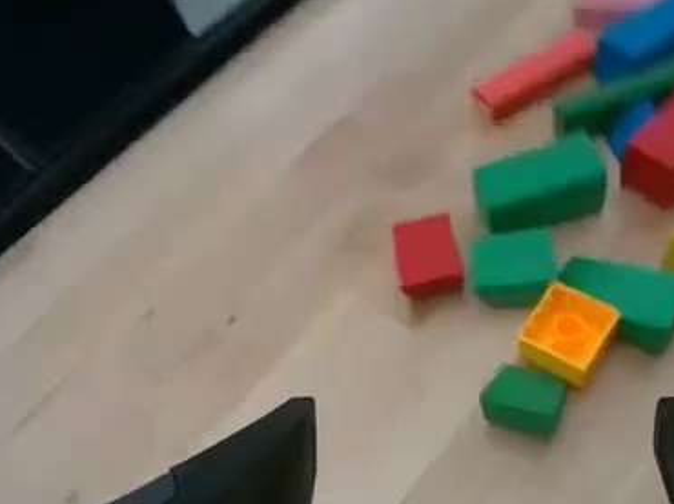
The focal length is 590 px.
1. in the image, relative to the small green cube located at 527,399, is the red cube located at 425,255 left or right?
left
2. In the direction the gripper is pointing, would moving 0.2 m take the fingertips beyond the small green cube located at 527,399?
yes
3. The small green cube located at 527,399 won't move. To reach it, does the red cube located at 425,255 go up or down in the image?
down
